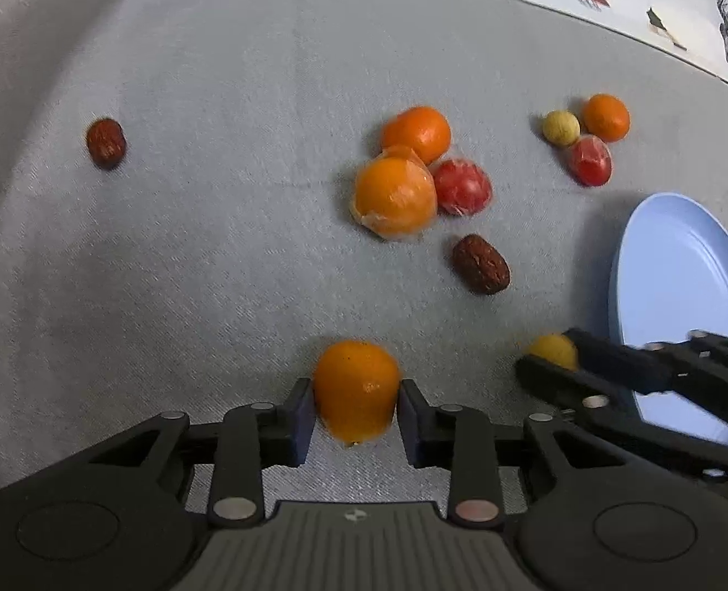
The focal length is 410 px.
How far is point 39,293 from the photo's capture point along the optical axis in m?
0.17

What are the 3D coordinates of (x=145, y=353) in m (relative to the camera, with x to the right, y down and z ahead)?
(-0.102, 0.027, 0.172)

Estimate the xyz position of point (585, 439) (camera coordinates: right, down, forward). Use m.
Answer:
(0.051, 0.033, 0.081)

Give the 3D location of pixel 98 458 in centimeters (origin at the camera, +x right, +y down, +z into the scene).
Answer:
(-5.5, 3.4, 6.8)

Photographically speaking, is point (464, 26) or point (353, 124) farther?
point (464, 26)

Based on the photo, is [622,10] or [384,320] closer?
[384,320]

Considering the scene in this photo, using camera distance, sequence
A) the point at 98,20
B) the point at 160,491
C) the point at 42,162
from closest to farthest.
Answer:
the point at 160,491 < the point at 42,162 < the point at 98,20

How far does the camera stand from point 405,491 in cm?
17.7

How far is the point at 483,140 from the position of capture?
0.784ft

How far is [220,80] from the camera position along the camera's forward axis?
216mm

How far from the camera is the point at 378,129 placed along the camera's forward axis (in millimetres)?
225

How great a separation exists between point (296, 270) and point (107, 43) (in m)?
0.22

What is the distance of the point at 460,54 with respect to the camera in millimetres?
257

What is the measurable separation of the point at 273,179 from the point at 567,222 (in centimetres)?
17.9

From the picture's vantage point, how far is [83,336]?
0.17 metres

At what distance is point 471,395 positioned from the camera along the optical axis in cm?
19.5

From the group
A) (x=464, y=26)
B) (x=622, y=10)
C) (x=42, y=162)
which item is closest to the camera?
(x=42, y=162)

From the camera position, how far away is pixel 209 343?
179mm

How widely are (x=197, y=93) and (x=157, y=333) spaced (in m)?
0.14

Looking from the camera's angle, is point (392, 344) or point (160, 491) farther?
point (392, 344)

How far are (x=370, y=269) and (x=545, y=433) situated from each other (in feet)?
0.43

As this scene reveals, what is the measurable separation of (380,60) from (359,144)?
0.07 metres

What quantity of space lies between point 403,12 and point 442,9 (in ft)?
0.12
